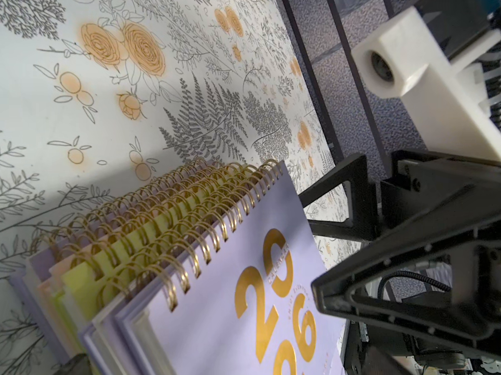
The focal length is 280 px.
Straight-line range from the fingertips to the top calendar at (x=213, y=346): 1.1 cm.
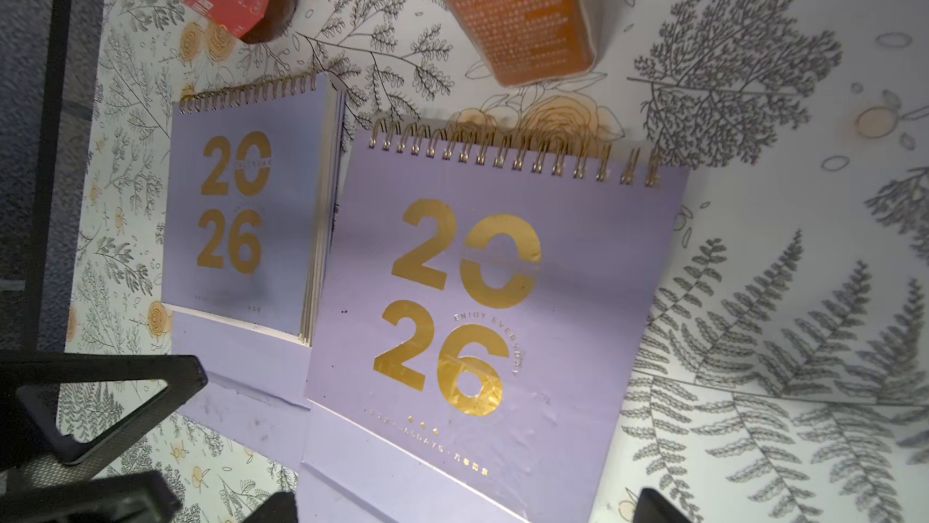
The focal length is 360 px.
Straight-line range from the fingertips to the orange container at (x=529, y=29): 14.6 cm.
